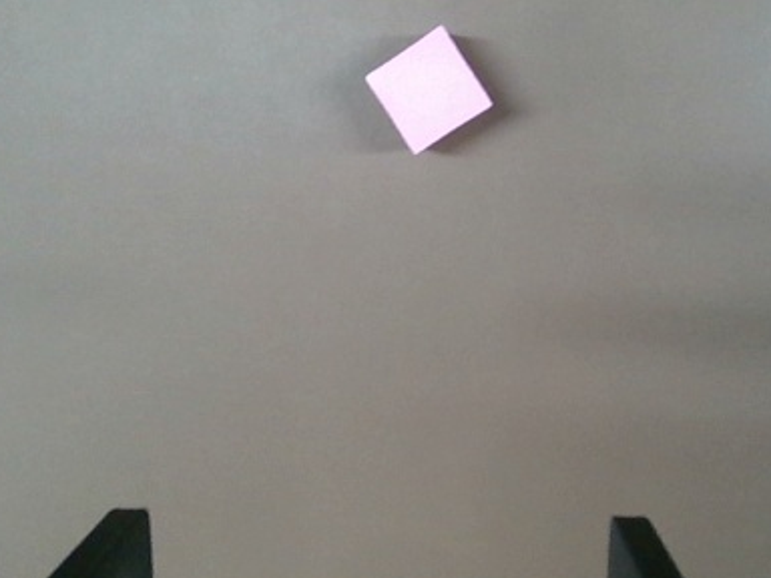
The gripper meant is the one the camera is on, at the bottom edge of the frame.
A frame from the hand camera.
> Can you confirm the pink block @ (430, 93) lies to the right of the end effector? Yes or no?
Yes
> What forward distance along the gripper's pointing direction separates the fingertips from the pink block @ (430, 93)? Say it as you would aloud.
Three hundred fifty millimetres
